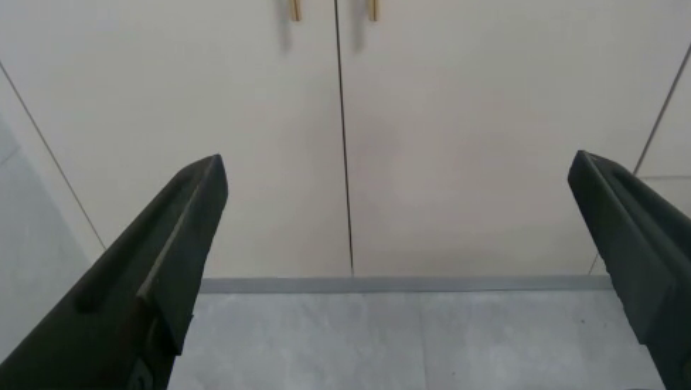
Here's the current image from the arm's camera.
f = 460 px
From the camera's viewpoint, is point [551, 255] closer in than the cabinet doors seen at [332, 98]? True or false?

false

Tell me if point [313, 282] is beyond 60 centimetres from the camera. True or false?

true

